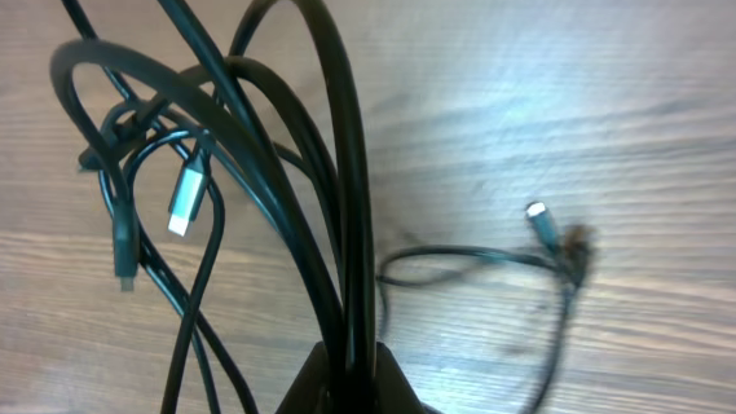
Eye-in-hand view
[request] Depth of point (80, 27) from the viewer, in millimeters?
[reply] Depth: 311mm.
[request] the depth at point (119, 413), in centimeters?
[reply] Around 36.6cm.
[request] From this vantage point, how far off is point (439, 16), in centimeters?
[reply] Close to 29.1cm.
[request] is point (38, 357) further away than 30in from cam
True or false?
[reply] false
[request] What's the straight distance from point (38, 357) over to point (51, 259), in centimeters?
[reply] About 9.7cm, straight-line.
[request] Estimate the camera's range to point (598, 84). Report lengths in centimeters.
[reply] 28.3cm or so.
